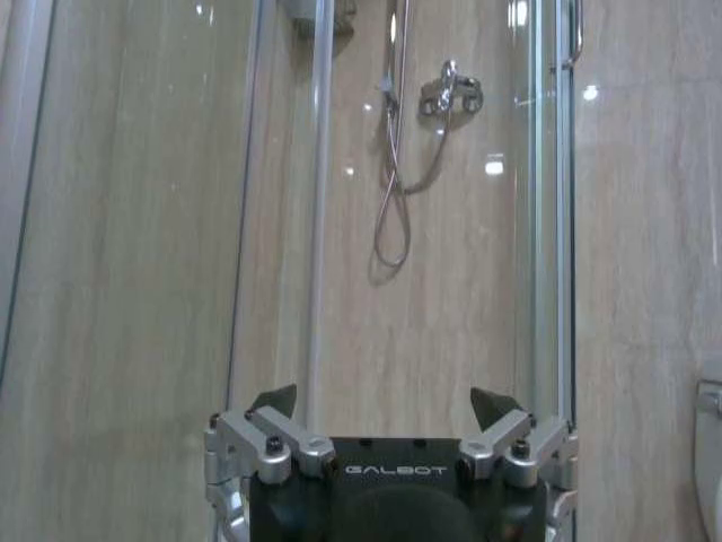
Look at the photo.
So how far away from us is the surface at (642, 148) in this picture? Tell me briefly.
The scene depth at the surface at (642, 148) is 107cm.
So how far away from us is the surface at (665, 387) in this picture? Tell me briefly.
The scene depth at the surface at (665, 387) is 97cm.
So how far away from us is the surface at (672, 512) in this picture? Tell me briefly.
The scene depth at the surface at (672, 512) is 93cm.
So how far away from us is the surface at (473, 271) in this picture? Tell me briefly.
The scene depth at the surface at (473, 271) is 113cm.
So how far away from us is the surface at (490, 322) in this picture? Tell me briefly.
The scene depth at the surface at (490, 322) is 110cm.
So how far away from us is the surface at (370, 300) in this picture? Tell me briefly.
The scene depth at the surface at (370, 300) is 119cm.
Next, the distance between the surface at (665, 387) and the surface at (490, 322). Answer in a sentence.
A straight line from the surface at (665, 387) to the surface at (490, 322) would be 46cm long.
